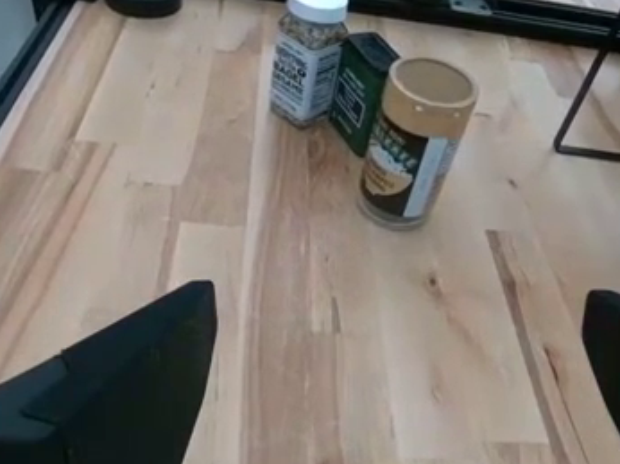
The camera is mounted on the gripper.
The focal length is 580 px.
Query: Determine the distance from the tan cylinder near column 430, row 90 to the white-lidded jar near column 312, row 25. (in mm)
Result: approx. 115 mm
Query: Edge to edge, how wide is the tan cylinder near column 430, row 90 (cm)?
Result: approx. 5.4 cm
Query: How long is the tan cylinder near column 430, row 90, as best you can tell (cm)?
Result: approx. 11.9 cm
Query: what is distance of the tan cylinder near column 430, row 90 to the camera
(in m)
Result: approx. 0.370 m
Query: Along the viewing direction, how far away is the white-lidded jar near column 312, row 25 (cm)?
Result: approx. 42.8 cm
